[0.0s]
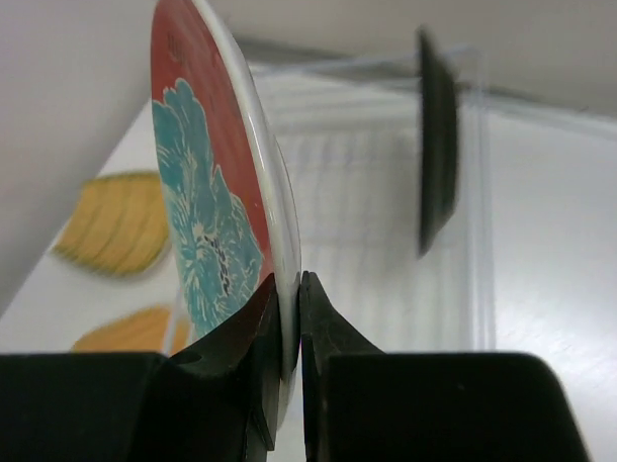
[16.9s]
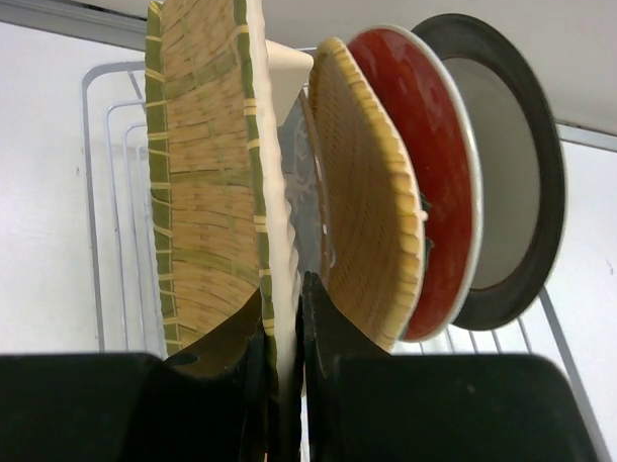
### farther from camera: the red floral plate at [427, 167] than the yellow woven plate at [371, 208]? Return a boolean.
True

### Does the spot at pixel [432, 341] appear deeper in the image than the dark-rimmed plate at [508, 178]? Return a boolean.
True

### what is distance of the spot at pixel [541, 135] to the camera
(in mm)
211

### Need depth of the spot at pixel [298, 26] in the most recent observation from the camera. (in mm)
443

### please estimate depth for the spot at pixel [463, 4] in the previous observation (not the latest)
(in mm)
465

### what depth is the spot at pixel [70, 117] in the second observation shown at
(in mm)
403

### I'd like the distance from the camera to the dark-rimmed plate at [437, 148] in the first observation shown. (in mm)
305

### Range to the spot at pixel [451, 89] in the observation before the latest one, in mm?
324

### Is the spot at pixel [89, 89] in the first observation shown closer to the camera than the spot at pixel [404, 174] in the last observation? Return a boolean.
False

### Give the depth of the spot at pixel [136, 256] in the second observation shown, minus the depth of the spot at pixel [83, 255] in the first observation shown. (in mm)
-229

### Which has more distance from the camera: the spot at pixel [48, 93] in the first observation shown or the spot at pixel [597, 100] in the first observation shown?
spot at pixel [48, 93] in the first observation shown

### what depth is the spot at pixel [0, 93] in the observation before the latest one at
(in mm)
567

